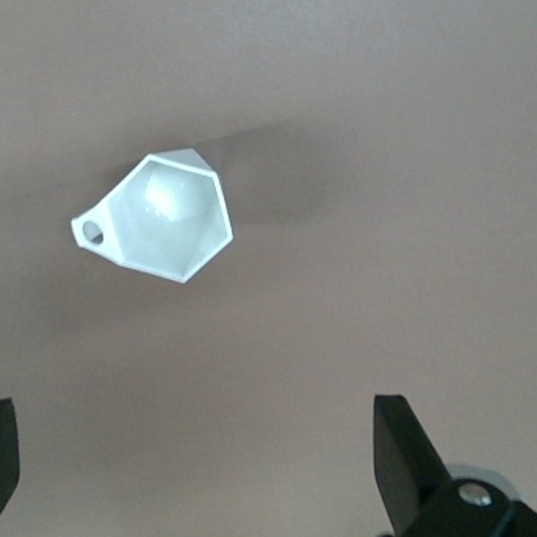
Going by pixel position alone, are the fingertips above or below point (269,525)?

In the camera image, the fingertips are above point (269,525).

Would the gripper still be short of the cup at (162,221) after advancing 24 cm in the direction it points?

yes

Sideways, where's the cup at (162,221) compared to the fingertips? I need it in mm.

44 mm left, approximately.

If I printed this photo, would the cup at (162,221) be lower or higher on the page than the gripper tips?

In the photo, the cup at (162,221) appears higher than the gripper tips.

